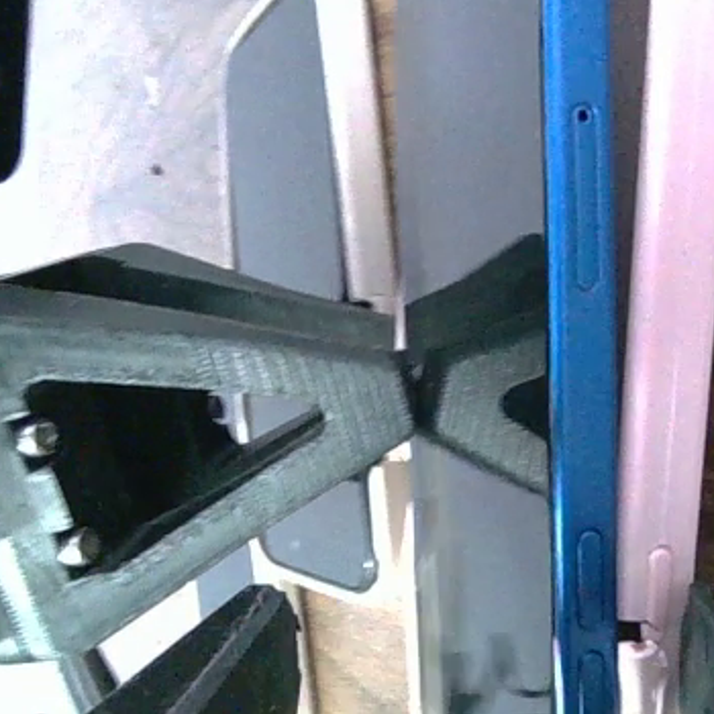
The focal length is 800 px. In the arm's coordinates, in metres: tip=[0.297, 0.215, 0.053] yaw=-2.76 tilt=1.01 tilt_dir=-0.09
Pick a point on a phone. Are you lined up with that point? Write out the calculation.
Phone: at (500, 45)
Where the gripper would land if lowered vertically: (542, 619)
Error right in the image ≈ -0.012 m
Error up in the image ≈ 0.075 m
Image right, in the arm's axes = (cos(yaw), sin(yaw)) = (cos(-2.76), sin(-2.76)) = (-0.928, -0.372)
Image up, in the arm's axes = (-sin(yaw), cos(yaw)) = (0.372, -0.928)
Move = error right × image right + error up × image up = -0.012 × (-0.928, -0.372) + 0.075 × (0.372, -0.928) = (0.039, -0.065) m
Target = tip + move = (0.297, 0.215) + (0.039, -0.065) = (0.336, 0.150) m
Length of the move = √(0.039² + (-0.065)²) = 0.076 m
Lined up (within 0.02 m)? 0.076 ≥ 0.02, so no
